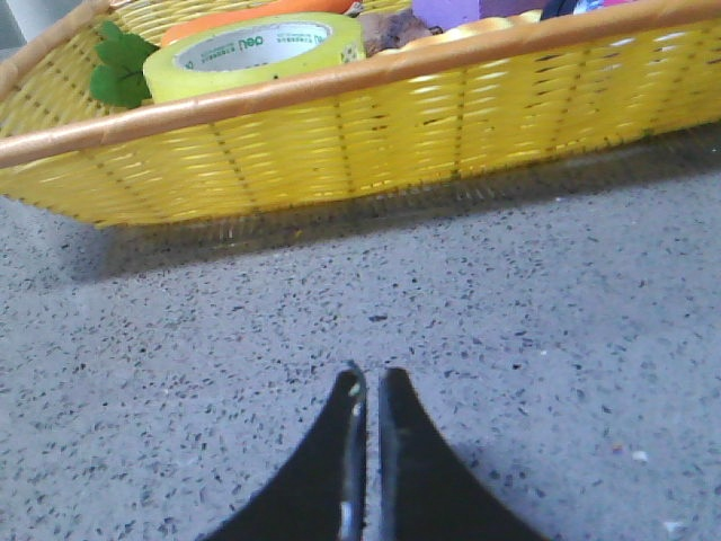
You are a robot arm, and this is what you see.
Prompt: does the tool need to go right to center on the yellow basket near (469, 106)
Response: Yes

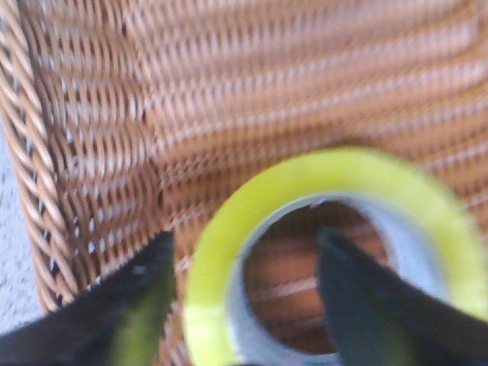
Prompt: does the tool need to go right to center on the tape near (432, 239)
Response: Yes

